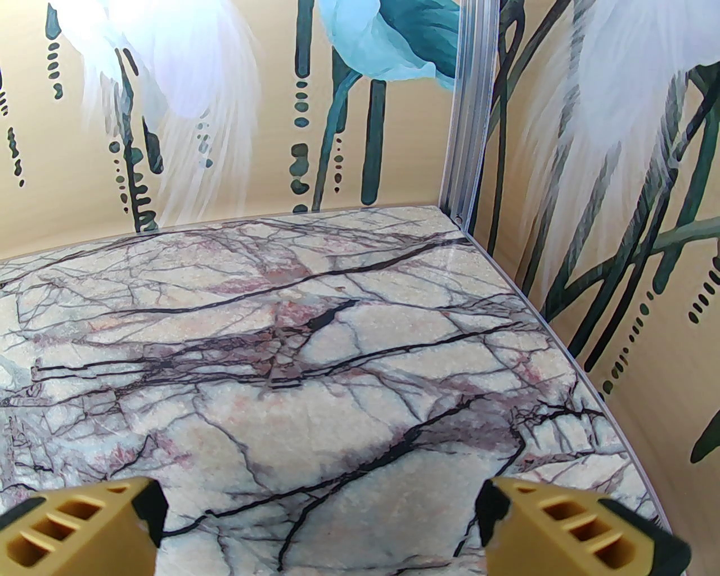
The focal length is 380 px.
range to the spot at pixel <358, 244>: 14.6 in
range to the spot at pixel <471, 210>: 18.6 in
nearest to cam (the spot at pixel <226, 168>|the spot at pixel <259, 19>): the spot at pixel <259, 19>
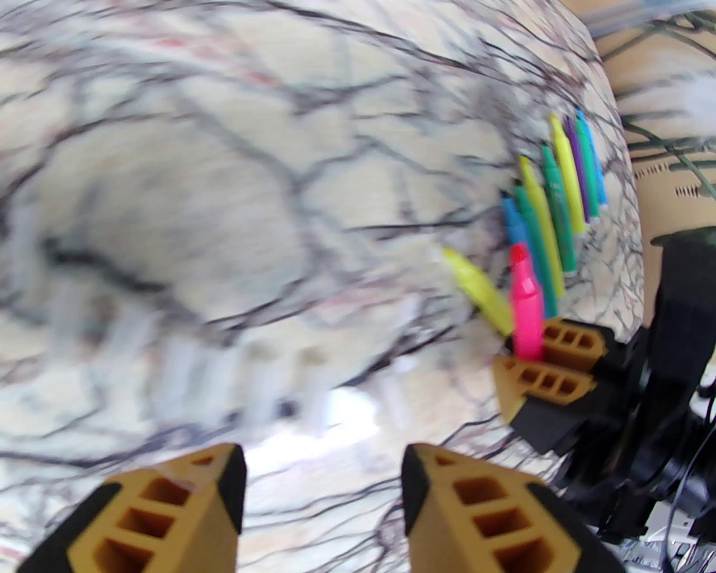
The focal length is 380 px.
range to the spot at pixel <501, 520>: 2.3 in
range to the spot at pixel <560, 47>: 12.9 in
nearest to cam (the spot at pixel <427, 278>|the spot at pixel <278, 408>): the spot at pixel <278, 408>
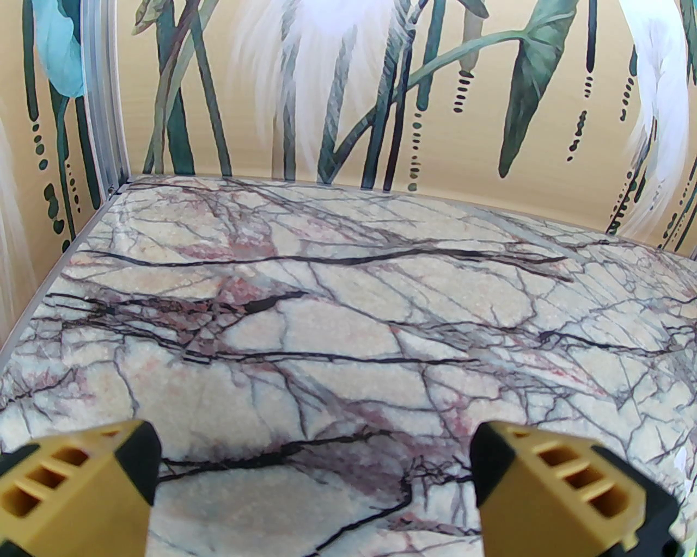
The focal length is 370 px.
range to the spot at pixel <89, 416>: 7.0 in
range to the spot at pixel <589, 327>: 10.7 in
nearest to cam (the spot at pixel <386, 341>|the spot at pixel <307, 462>): the spot at pixel <307, 462>
